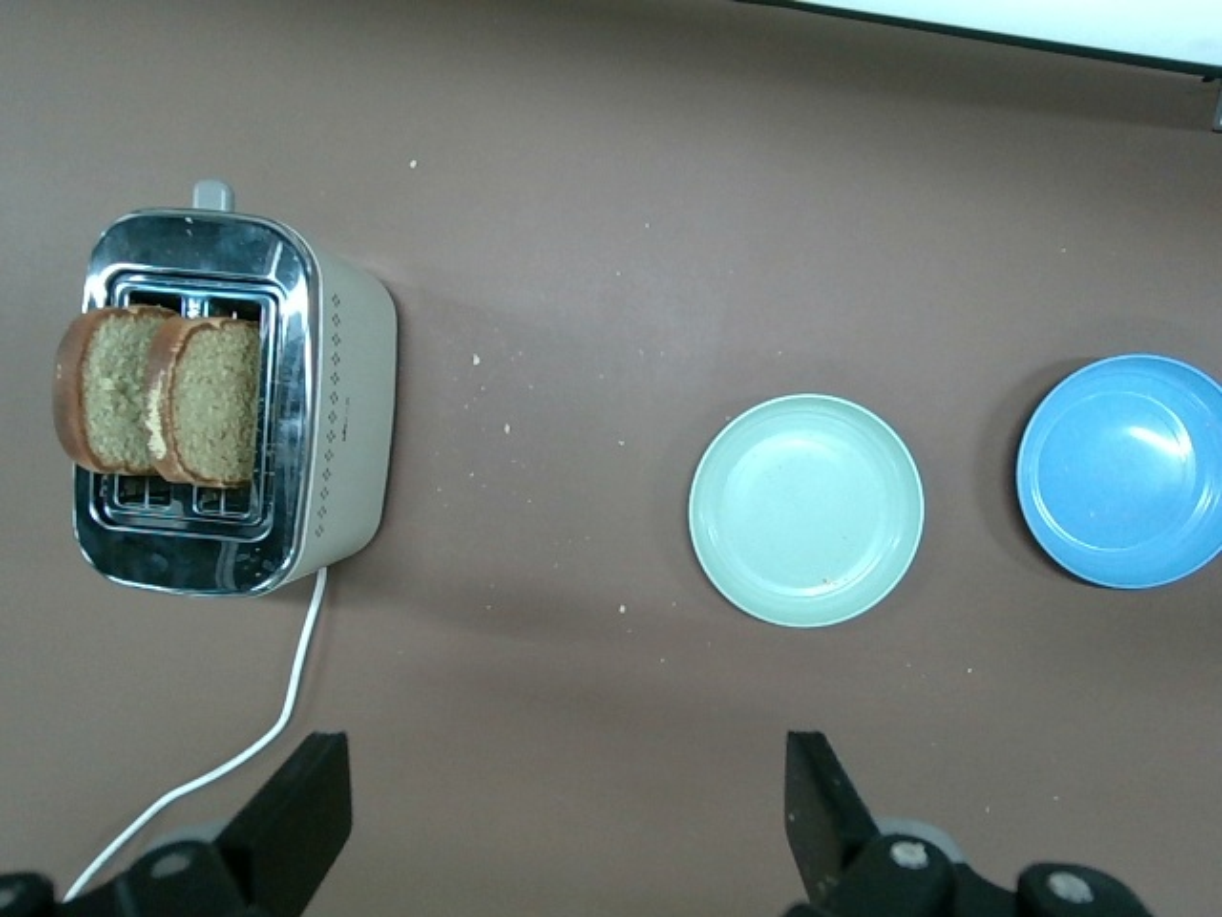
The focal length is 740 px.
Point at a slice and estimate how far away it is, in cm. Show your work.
Position in the image: (104, 348)
Edges: (95, 470), (121, 307)
Size in pixels = sqrt((121 - 95)^2 + (470 - 307)^2) = 165 px
True size: about 10.0 cm
Distance = focal length * true size / size in pixels = 740 * 10.0 / 165 = 44.8 cm
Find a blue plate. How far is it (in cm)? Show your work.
Position in the image: (1121, 444)
Edges: (1119, 356), (1119, 587)
Size in pixels = 587 - 356 = 231 px
True size: about 19.6 cm
Distance = focal length * true size / size in pixels = 740 * 19.6 / 231 = 62.8 cm
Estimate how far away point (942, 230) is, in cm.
63.4
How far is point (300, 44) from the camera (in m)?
0.638
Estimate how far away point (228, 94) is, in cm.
64.2
